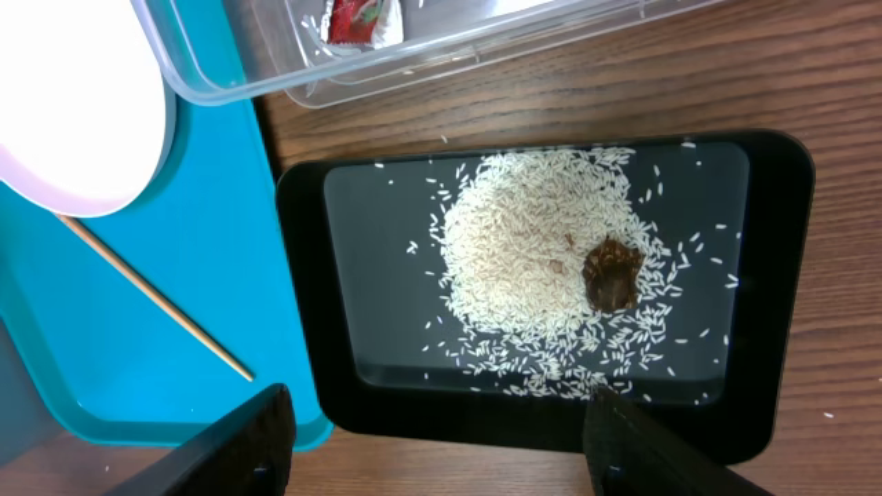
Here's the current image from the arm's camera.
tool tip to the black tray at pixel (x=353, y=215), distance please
0.214 metres
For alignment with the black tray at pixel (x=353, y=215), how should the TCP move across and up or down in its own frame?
left 0.056 metres, down 0.033 metres
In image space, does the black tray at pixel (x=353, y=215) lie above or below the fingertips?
above
